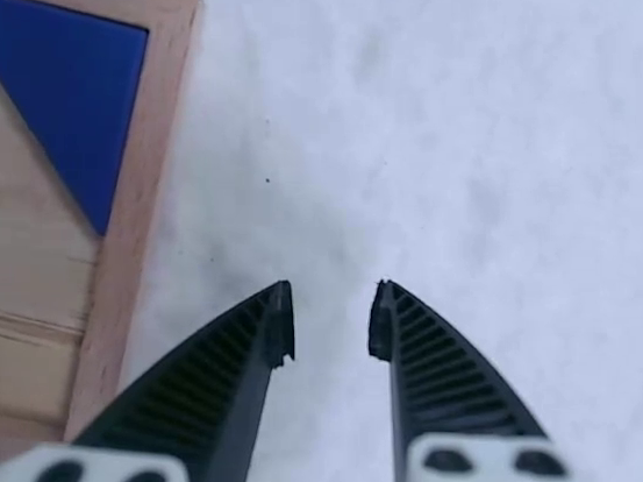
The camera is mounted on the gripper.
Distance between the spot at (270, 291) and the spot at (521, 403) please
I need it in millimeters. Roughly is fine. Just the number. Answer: 58
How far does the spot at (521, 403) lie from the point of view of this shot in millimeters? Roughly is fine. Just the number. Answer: 89
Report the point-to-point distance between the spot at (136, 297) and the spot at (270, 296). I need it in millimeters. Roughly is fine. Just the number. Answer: 36
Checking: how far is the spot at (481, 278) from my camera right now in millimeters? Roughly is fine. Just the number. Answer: 137
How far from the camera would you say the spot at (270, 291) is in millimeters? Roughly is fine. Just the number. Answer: 123
